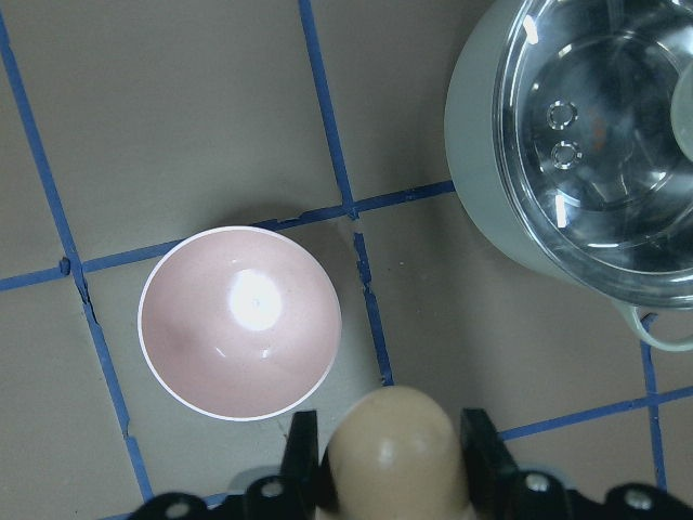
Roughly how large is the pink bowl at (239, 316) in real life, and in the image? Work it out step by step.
Real size ≈ 14.8 cm
Edge pixels: (138, 323), (340, 323)
Size in pixels = 340 - 138 = 202 px
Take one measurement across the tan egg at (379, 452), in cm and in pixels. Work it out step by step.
Real size ≈ 3.8 cm
Edge pixels: (328, 452), (460, 452)
Size in pixels = 460 - 328 = 132 px
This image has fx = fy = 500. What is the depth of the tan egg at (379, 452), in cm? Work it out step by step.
Distance = focal length · real size / size in pixels = 500 · 3.8 / 132 = 14.4 cm
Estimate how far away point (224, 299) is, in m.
0.424
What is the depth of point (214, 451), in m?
0.459
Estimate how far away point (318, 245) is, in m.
0.431
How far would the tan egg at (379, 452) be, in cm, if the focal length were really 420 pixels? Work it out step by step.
Distance = focal length · real size / size in pixels = 420 · 3.8 / 132 = 12.1 cm
